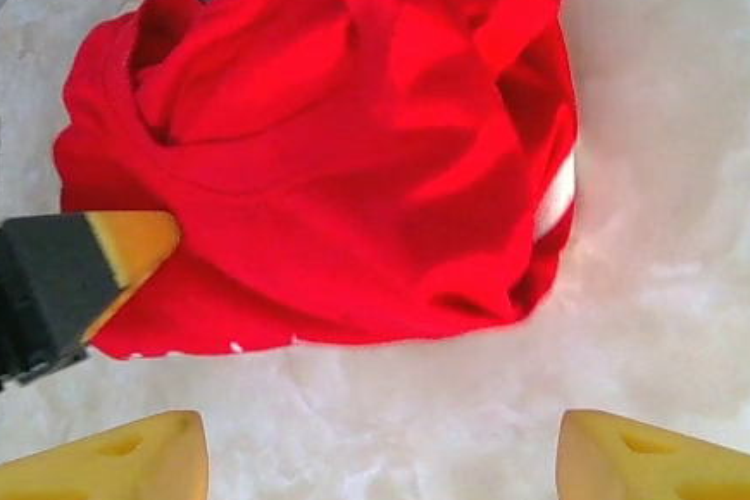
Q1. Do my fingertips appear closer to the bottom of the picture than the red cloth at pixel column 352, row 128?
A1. yes

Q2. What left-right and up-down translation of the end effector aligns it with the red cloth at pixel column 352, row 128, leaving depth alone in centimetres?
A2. 0.7 cm left, then 0.3 cm up

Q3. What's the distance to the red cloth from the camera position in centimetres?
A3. 19.4 cm

